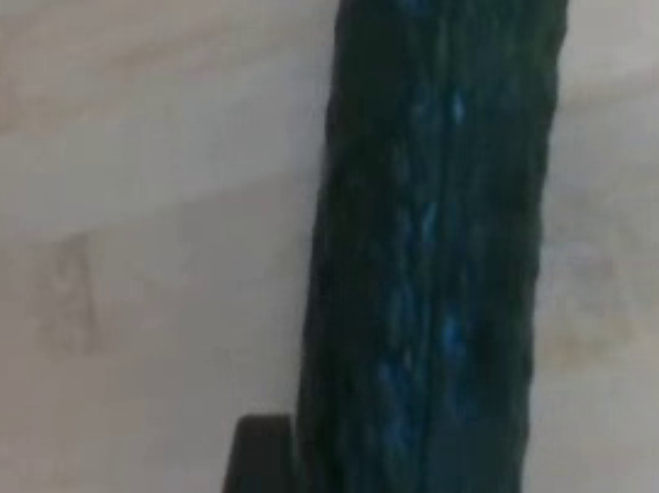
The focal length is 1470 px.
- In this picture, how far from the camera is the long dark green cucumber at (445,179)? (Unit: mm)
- Approx. 237 mm
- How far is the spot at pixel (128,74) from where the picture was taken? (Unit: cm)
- Approx. 29.3 cm
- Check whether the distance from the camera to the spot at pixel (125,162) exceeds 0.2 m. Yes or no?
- Yes
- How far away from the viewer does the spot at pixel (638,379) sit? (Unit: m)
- Approx. 0.266 m
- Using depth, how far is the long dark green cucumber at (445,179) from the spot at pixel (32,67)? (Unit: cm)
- Approx. 10.2 cm
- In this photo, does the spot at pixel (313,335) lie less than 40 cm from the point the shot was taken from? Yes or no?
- Yes
